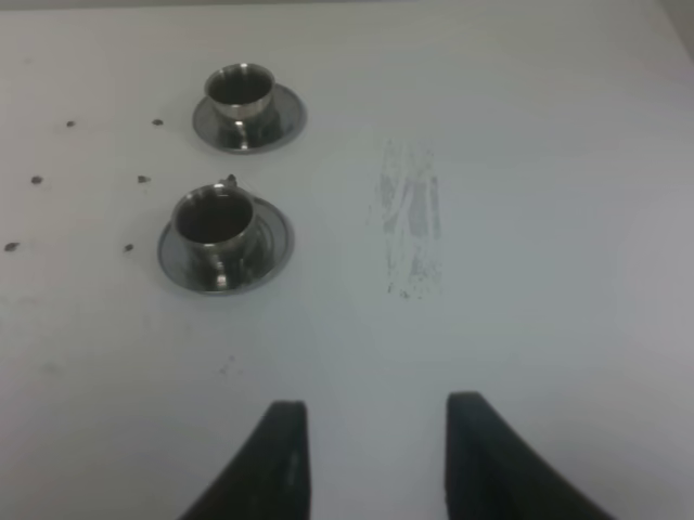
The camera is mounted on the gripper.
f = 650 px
In this picture, how far from the camera is pixel x=343, y=196? Use cm. A rough figure will do. Digits only. 51
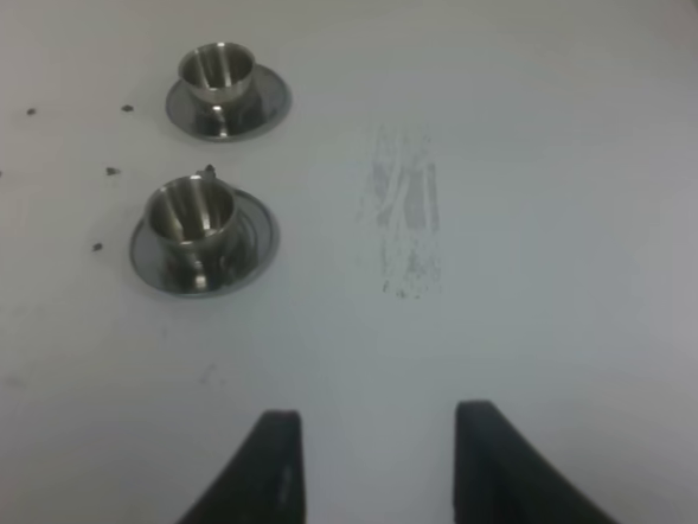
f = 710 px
In this picture, how far from the camera is pixel x=221, y=262? Use cm. A rough figure will do. Digits only. 45
